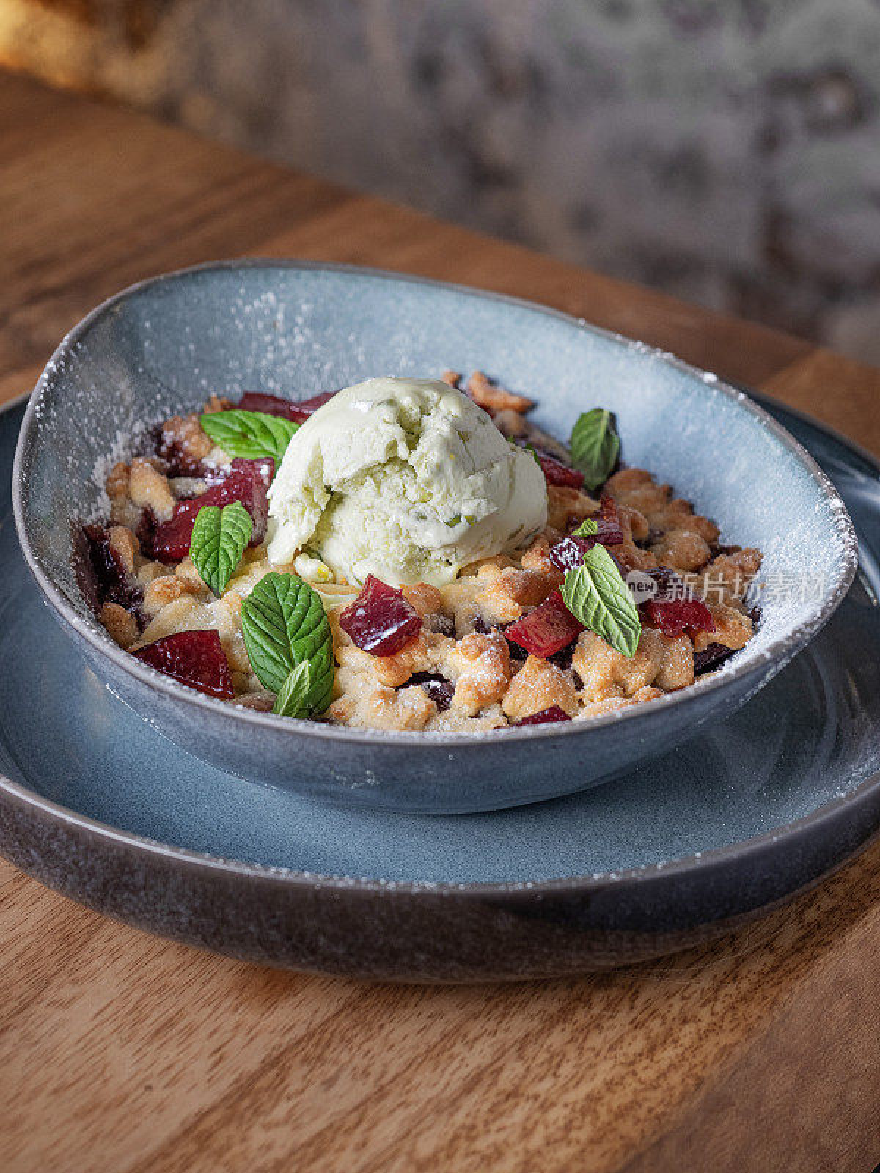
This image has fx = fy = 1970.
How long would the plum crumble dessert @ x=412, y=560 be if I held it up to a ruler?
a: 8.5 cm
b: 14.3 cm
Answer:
b
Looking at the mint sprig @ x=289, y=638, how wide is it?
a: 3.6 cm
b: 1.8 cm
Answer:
b
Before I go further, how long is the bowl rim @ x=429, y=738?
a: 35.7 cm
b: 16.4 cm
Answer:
b
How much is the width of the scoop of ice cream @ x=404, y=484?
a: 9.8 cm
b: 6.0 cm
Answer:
b
